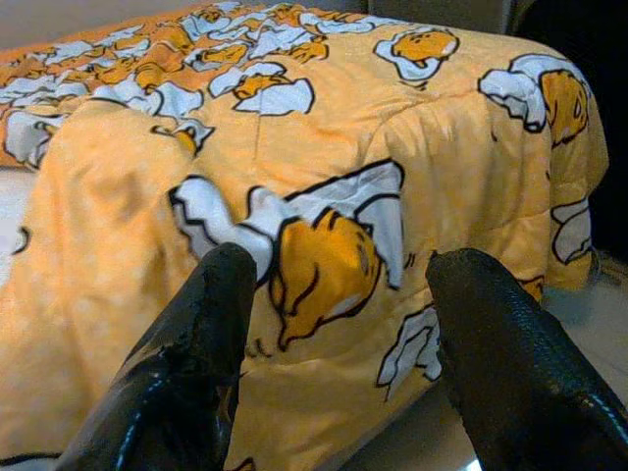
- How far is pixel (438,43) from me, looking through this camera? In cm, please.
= 67.3
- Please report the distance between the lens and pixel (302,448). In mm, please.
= 465
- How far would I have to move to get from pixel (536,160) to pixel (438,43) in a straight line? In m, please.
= 0.268
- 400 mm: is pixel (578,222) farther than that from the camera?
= yes
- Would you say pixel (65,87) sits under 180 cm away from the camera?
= yes
